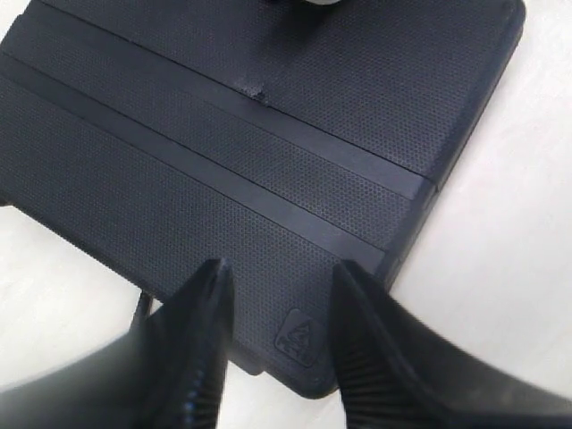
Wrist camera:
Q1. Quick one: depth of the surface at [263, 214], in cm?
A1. Depth: 21.0 cm.

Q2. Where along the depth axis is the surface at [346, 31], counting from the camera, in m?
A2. Close to 0.217 m.

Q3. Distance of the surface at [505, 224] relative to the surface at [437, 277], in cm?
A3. My estimate is 4.5 cm.

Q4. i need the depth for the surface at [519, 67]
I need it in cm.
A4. 25.1 cm, roughly.

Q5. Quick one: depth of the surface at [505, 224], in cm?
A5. 23.7 cm.

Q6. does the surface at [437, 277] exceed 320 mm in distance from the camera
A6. Nope.

